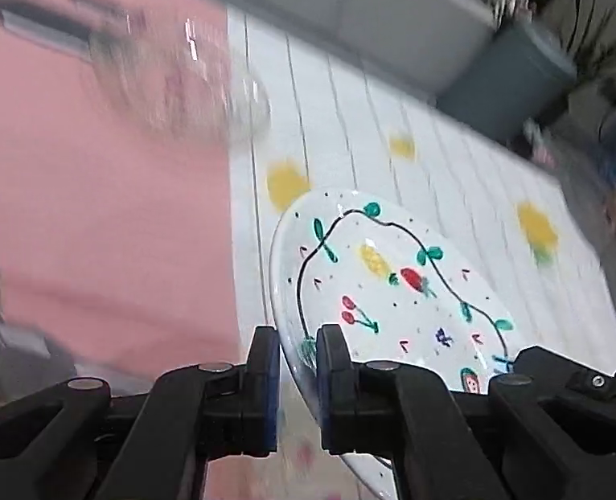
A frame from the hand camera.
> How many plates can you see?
There is one plate.
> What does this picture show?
It shows a black robotic gripper at the rim of a white plate painted with fruit, on a table covered with a patterned white cloth and a pink covering.
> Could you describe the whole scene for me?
A black two-fingered gripper is at the edge of a white plate decorated with colourful fruit and a leafy vine. The plate rests on a white cloth with thin dark lines and yellow patterns, next to a pink surface. A blurry clear, glass-like object sits at the upper left, and a grey container stands in the background at the upper right.
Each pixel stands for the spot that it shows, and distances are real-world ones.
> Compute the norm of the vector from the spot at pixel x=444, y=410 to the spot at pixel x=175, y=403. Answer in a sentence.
I'd say 0.042 m.
